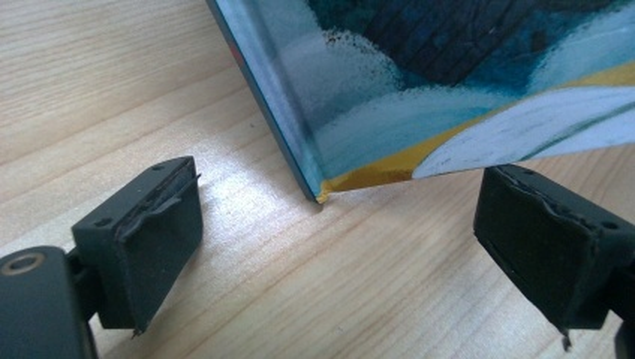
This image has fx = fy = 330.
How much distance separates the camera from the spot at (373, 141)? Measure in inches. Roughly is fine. 4in.
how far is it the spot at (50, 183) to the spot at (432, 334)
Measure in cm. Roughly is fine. 13cm.
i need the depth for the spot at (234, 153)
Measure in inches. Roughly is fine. 4in.
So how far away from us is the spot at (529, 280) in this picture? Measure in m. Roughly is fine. 0.08m.
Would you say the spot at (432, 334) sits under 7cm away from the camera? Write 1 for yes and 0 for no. 0
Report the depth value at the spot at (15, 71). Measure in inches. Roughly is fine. 4in.
